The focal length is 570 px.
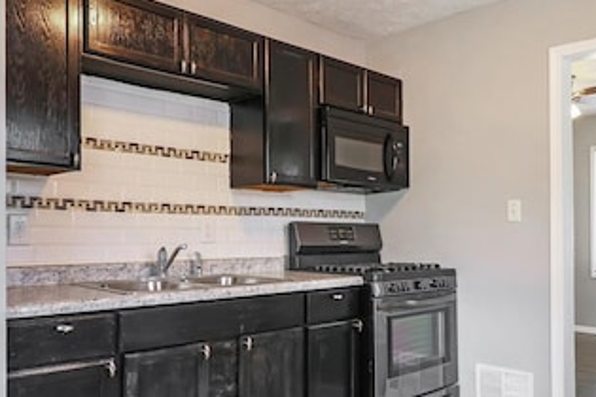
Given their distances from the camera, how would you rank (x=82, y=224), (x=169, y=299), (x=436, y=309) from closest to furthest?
1. (x=169, y=299)
2. (x=82, y=224)
3. (x=436, y=309)

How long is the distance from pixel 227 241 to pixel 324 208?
84 cm

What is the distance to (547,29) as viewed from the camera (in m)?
3.26

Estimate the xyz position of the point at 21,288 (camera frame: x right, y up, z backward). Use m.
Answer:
(-1.16, -0.39, -2.46)

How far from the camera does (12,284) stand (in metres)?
2.52

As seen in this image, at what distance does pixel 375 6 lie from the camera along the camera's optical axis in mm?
3617

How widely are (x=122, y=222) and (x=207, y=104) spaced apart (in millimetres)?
853

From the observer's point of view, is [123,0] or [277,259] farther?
[277,259]

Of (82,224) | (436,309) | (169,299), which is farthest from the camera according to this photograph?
(436,309)

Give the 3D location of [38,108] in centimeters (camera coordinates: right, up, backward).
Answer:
(-102, 35, -238)

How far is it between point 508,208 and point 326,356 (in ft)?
4.72

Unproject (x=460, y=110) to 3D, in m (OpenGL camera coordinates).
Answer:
(1.06, 0.56, -3.68)

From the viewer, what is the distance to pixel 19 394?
1.91m

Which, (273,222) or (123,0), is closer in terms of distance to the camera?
(123,0)

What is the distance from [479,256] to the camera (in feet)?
11.4

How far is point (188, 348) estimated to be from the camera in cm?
234

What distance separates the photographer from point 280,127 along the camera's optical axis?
3.27m

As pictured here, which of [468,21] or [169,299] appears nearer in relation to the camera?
[169,299]

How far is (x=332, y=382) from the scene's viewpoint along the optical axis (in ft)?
9.50

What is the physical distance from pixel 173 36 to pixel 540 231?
2.23 m

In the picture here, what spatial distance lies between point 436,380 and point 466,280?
671 millimetres

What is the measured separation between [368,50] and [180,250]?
219 cm

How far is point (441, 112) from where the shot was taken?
3788 mm
